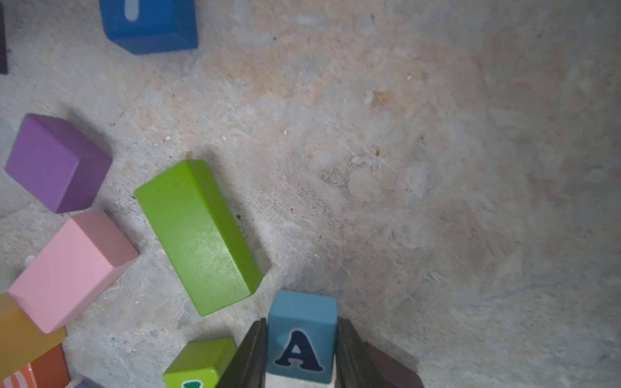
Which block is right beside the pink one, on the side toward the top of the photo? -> The purple block is next to the pink one on that side.
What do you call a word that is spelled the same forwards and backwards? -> A word spelled the same in both directions is called a palindrome.
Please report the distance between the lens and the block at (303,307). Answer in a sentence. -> That's 90 mm.
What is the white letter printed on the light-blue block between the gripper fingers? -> The letter on the light-blue block is black, not white, and it is an A.
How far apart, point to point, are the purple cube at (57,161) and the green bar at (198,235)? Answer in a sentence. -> It's about 72 mm.
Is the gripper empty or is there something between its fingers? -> There is a block between the gripper's fingers, so it isn't empty.
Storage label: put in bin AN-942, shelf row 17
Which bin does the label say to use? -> The label says to use bin AN-942.
